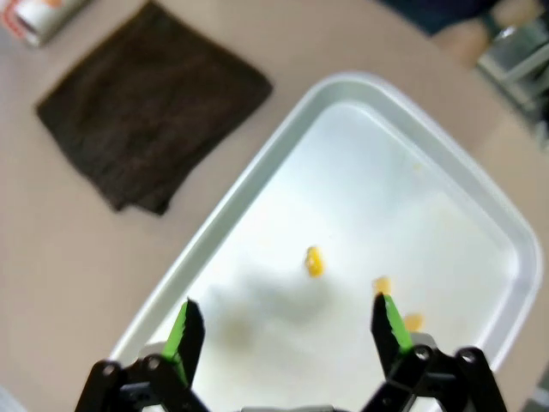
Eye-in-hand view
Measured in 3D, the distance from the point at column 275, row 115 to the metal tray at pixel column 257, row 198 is 7.5 cm.
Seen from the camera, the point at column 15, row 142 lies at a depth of 22.9 cm.
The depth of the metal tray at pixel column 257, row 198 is 24.4 cm.
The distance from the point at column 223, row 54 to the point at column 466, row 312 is 33.5 cm.
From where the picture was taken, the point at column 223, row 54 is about 25.3 cm away.
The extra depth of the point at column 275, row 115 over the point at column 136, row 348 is 4.6 cm.
